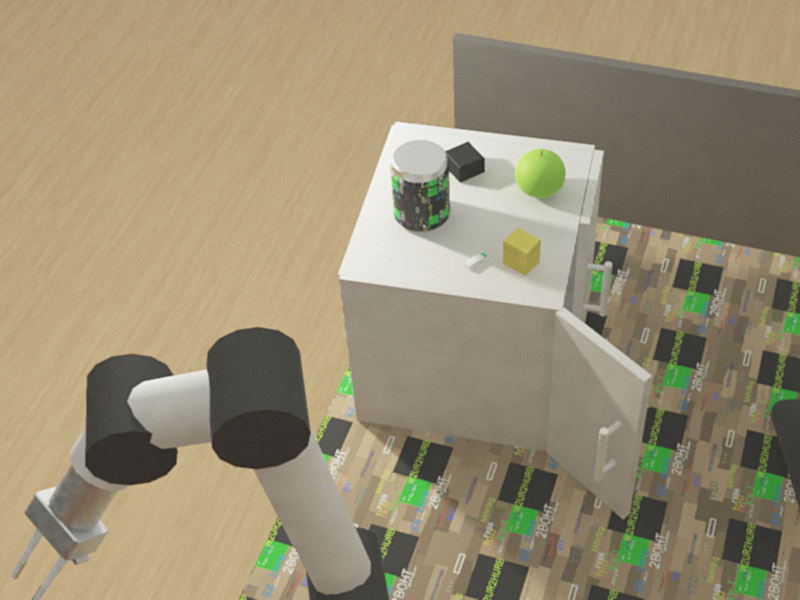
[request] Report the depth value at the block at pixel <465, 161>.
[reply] It's 1.78 meters away.
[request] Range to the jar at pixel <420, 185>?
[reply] The jar at pixel <420, 185> sits about 1.66 meters away.
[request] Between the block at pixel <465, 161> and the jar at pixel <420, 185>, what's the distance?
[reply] Somewhere around 0.14 meters.
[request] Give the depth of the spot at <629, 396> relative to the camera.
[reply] That's 1.59 meters.
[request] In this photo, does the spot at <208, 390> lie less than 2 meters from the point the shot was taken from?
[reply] Yep.
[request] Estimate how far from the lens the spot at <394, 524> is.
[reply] Around 1.79 meters.
